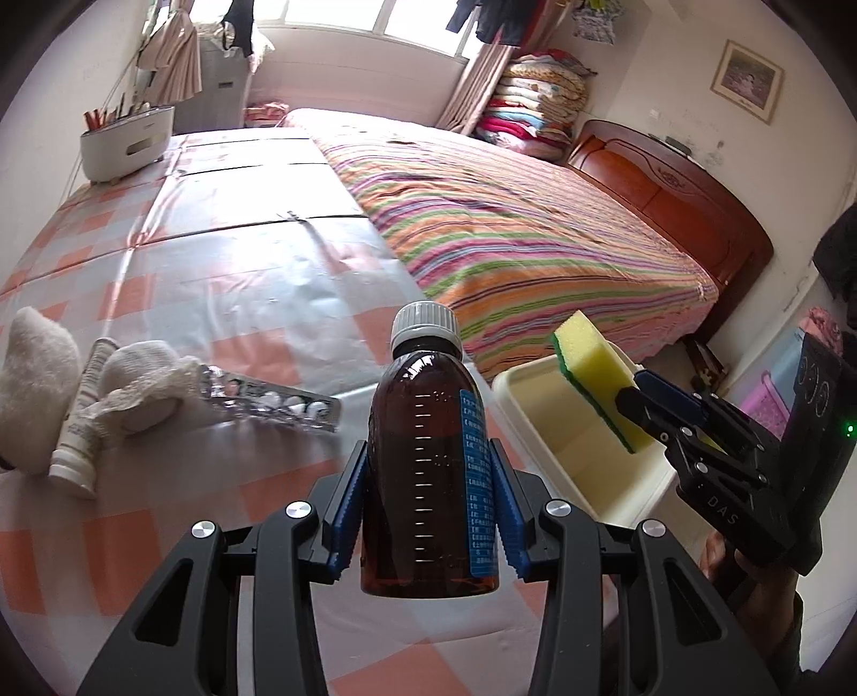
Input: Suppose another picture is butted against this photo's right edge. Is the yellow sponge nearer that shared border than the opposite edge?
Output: yes
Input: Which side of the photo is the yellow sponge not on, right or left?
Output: left
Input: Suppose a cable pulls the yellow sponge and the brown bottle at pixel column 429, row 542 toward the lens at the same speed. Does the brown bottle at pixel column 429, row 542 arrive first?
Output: yes
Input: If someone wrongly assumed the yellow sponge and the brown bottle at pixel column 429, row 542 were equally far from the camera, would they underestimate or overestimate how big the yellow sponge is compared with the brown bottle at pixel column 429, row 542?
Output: underestimate
